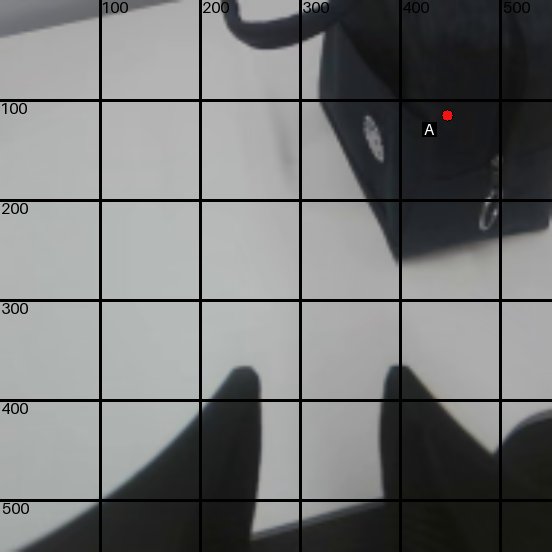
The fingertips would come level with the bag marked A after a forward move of 23 cm.
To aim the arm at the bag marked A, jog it 7 cm right and 4 cm up.
